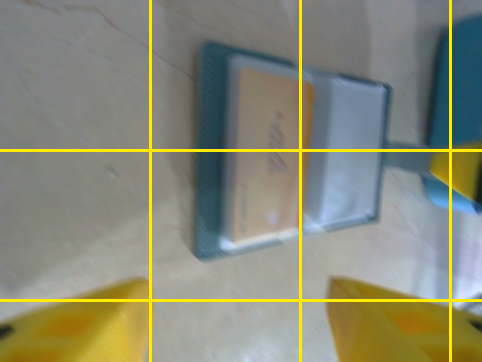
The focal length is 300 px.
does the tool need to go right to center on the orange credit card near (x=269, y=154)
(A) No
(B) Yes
B
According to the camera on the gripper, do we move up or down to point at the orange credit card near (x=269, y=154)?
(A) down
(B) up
B
